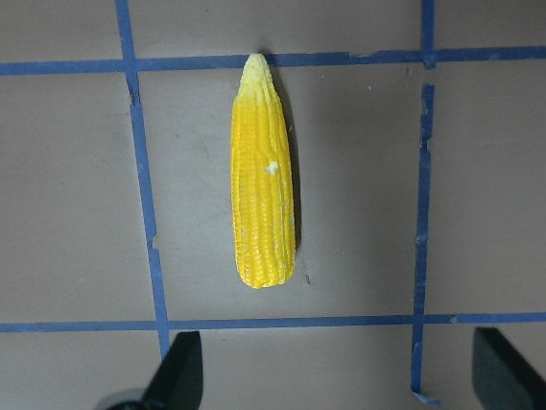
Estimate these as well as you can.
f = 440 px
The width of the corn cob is 4.5 centimeters.
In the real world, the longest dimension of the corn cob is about 18.3 centimeters.
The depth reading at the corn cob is 33.9 centimeters.
